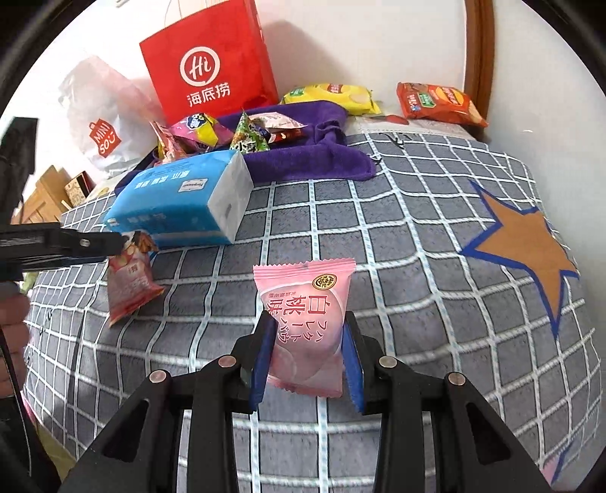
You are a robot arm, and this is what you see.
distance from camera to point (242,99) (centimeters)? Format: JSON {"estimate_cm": 34.3}
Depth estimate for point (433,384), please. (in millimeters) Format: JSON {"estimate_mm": 65}
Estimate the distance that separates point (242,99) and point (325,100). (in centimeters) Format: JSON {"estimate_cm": 15.1}
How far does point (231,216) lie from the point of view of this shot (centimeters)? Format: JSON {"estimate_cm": 19.9}
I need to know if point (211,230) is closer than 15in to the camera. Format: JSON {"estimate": true}
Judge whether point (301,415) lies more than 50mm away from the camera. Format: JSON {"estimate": true}
